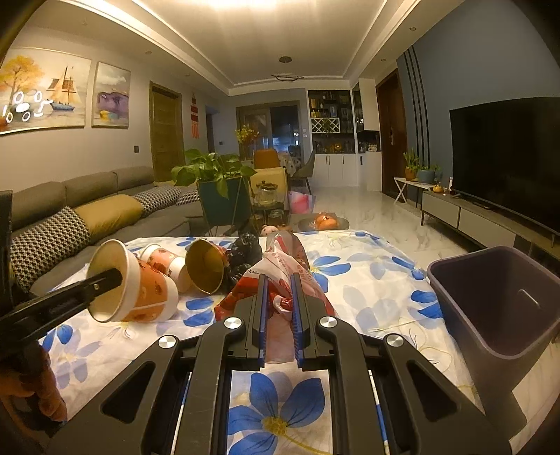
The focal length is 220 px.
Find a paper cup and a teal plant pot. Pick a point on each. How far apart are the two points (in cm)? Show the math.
Paper cup: at (146, 296), depth ~ 14.7 cm
Teal plant pot: at (218, 209), depth ~ 68.3 cm
Difference in the image plane ~ 14.9 cm
Depth difference = 68.3 - 14.7 = 53.6 cm
Straight-line distance = sqrt(difference in the image plane**2 + depth difference**2) = sqrt(14.9**2 + 53.6**2) = 55.6 cm
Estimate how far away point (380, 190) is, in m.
4.085
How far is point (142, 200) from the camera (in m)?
1.697
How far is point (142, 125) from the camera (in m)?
2.154
